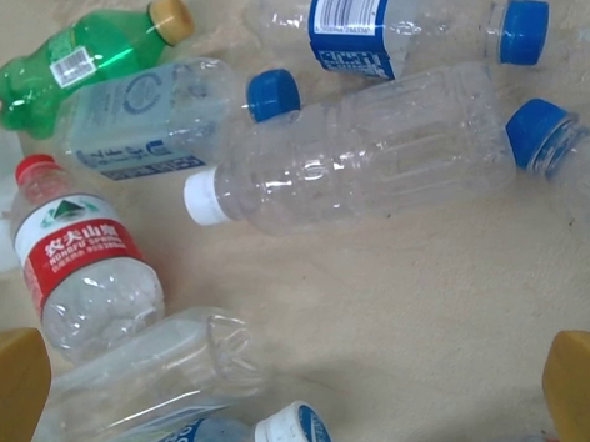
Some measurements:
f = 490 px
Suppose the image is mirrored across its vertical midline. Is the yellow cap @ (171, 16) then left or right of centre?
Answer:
Right
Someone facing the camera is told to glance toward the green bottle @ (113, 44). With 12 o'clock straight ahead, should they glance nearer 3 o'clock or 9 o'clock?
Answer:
3 o'clock
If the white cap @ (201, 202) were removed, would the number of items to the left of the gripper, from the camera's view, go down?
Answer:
Yes
